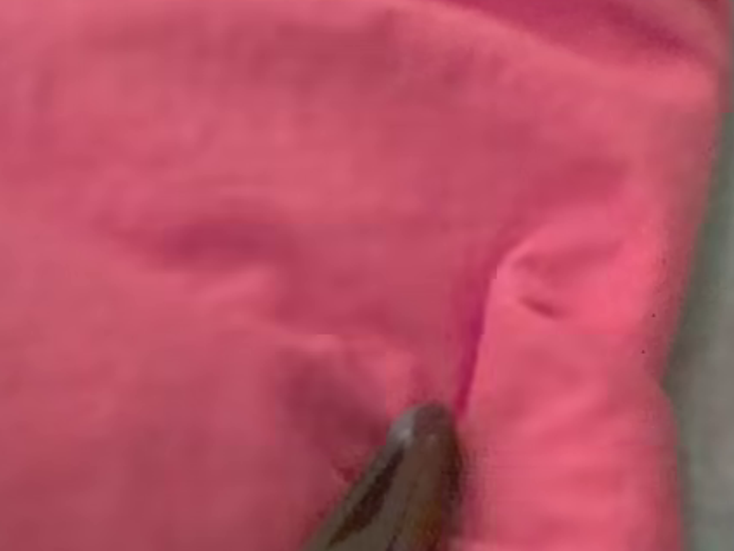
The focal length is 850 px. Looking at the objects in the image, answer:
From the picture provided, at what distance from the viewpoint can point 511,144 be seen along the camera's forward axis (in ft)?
0.366

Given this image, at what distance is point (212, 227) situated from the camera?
0.119 metres

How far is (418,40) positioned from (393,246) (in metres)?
0.027

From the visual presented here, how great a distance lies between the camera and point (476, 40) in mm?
115

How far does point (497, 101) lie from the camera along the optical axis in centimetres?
11.3

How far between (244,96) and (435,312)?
0.126 ft

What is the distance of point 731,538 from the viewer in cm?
9.6

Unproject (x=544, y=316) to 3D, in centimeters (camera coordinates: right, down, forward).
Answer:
(2.1, 0.5, 10.3)

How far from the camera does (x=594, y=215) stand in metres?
0.106

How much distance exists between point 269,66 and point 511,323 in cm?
4.8

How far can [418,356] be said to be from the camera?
0.365ft

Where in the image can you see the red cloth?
[108, 189]

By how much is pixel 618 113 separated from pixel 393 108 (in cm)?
2.9

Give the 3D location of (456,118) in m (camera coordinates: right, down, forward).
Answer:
(0.012, -0.020, 0.114)

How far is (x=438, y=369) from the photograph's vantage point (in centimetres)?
11.1
